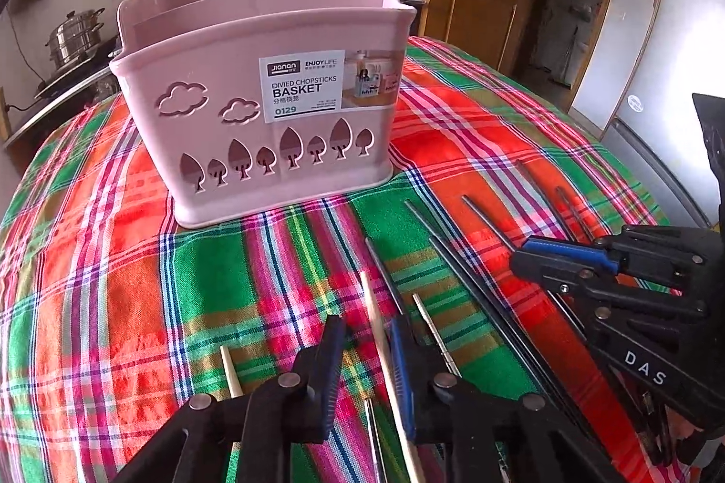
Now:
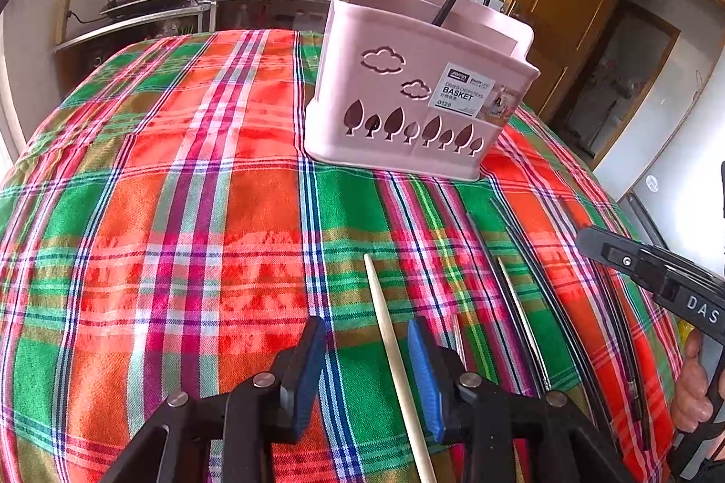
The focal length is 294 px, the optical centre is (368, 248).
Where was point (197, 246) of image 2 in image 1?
[92, 364]
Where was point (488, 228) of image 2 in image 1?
[400, 251]
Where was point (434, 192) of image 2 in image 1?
[318, 224]
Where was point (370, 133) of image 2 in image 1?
[221, 180]
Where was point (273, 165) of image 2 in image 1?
[137, 255]
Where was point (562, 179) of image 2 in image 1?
[521, 135]
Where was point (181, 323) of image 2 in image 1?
[97, 438]
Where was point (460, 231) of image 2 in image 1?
[353, 272]
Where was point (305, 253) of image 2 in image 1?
[171, 355]
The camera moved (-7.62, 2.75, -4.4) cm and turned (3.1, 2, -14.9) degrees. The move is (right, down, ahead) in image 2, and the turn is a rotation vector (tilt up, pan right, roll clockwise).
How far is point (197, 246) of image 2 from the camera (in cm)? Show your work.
In image 1: (92, 364)
Lens distortion: too large to triangulate
Estimated depth: about 13.0 cm
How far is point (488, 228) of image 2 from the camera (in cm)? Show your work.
In image 1: (400, 251)
Lens distortion: too large to triangulate
Estimated depth: about 19.9 cm
